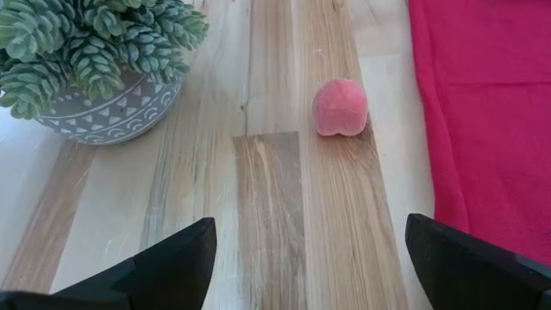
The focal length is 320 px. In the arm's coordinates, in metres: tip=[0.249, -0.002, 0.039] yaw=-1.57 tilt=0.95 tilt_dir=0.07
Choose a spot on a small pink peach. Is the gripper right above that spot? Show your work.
Small pink peach: pixel (341, 106)
Spot straight below the gripper: (313, 270)
Error right in the picture ≈ 0.021 m
Error up in the picture ≈ 0.080 m
Picture right, in the arm's axes = (cos(yaw), sin(yaw)) = (cos(-1.57), sin(-1.57)) = (0.001, -1.000)
Picture up, in the arm's axes = (-sin(yaw), cos(yaw)) = (1.000, 0.001)
Move = error right × picture right + error up × picture up = 0.021 × (0.001, -1.000) + 0.080 × (1.000, 0.001) = (0.080, -0.021) m
Target = tip + move = (0.249, -0.002) + (0.080, -0.021) = (0.329, -0.023) m
Length of the move = √(0.080² + (-0.021)²) = 0.083 m
Lined up (within 0.02 m)? 0.083 ≥ 0.02, so no
